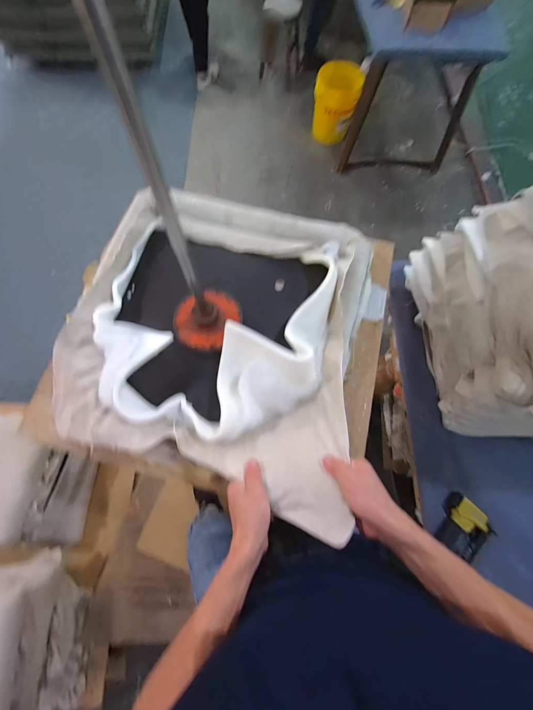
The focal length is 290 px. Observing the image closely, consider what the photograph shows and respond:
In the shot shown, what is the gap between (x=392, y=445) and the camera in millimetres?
1554

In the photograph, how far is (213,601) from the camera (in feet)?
1.129

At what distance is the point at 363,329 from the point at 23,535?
1415 millimetres

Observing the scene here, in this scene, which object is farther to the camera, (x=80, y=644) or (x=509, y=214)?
(x=80, y=644)

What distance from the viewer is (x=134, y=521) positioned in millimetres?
1227

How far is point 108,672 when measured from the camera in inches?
48.13

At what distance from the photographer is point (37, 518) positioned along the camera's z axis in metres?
1.106

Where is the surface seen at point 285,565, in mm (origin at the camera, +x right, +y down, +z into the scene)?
(26, 299, 413)

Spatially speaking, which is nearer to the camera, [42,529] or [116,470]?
[42,529]

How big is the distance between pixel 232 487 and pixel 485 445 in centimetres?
79.1

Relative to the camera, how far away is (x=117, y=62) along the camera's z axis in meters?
0.219

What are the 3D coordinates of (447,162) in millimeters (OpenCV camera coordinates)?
(1333, -1425, 2221)

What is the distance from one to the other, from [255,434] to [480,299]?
1.958ft

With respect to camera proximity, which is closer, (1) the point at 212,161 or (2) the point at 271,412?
(2) the point at 271,412

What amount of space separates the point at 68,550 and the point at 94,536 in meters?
0.104

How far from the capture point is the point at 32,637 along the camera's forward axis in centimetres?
92.9

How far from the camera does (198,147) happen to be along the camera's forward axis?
2163mm

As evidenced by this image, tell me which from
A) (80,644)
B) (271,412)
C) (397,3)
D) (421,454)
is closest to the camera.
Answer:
(271,412)

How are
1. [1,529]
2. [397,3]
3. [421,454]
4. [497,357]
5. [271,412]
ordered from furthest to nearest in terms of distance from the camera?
1. [397,3]
2. [1,529]
3. [421,454]
4. [497,357]
5. [271,412]

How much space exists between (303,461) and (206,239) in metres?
0.543

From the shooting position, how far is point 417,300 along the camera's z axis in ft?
3.056

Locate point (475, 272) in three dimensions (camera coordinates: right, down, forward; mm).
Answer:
(490, -193, 701)

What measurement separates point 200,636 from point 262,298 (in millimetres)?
564
